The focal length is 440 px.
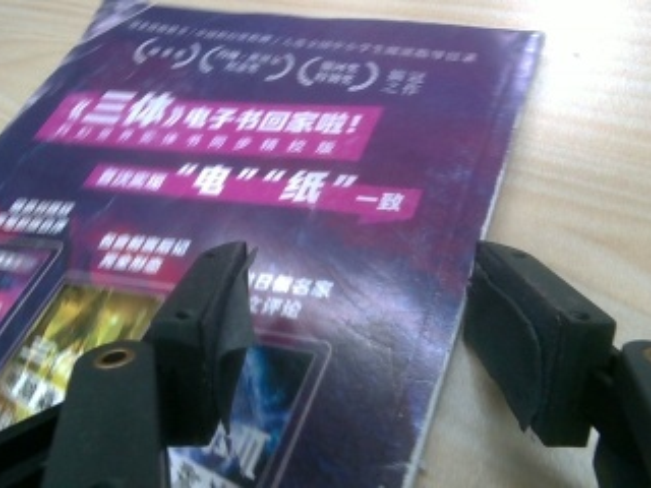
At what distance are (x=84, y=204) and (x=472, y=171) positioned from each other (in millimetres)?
123

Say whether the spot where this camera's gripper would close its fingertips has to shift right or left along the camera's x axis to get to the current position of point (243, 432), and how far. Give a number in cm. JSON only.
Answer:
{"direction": "left", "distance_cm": 2.3}

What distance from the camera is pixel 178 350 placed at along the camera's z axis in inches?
2.67

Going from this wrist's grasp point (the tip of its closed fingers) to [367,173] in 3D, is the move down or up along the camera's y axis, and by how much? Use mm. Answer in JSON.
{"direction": "up", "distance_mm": 26}

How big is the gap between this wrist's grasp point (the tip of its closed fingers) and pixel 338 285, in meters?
0.016

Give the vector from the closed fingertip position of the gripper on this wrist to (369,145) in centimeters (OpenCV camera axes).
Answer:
(0.6, -3.5, 1.6)

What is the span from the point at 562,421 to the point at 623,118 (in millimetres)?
102

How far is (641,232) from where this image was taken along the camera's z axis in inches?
4.44

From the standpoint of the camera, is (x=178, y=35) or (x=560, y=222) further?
(x=178, y=35)

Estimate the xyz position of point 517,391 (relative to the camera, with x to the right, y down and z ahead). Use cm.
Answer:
(3.3, 2.6, 7.7)

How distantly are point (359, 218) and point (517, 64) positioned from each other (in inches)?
3.37

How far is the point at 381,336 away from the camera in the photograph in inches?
3.57

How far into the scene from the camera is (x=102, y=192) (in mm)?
145

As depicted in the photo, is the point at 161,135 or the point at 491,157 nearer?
the point at 491,157

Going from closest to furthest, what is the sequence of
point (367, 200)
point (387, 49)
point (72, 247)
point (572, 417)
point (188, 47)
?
point (572, 417)
point (367, 200)
point (72, 247)
point (387, 49)
point (188, 47)

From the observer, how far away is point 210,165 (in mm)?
140

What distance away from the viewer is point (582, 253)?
0.113 metres

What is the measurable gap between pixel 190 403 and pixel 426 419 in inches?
1.93

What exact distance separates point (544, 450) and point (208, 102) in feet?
0.487

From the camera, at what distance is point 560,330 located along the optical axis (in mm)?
67

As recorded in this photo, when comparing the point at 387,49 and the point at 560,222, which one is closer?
the point at 560,222

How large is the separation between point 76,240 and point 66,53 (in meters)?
0.132

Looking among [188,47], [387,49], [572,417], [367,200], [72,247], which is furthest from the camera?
[188,47]

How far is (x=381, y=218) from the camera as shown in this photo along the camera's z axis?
0.108m

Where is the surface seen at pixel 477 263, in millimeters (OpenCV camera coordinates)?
(30, 4, 89)

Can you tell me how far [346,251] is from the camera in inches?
4.06

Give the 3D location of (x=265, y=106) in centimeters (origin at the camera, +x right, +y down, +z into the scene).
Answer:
(-2.1, -4.8, 15.5)
